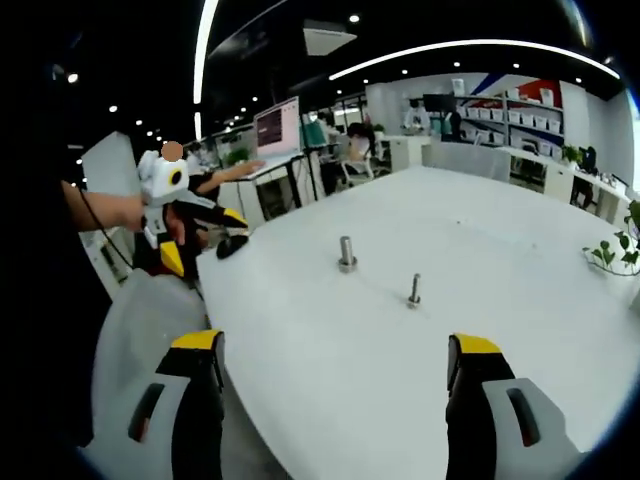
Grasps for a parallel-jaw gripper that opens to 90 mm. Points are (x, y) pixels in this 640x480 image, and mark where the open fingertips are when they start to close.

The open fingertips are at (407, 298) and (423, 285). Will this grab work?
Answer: Yes

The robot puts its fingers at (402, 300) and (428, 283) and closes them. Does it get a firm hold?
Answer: Yes

